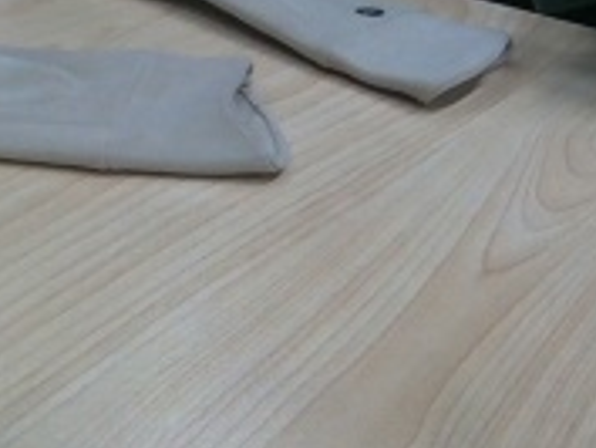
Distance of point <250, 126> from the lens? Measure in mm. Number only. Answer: 270
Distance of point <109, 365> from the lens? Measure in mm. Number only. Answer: 177
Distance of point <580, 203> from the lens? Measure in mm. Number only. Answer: 262
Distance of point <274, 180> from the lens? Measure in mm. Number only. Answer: 256
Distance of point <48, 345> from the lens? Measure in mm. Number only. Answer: 179
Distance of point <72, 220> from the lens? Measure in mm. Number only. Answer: 223
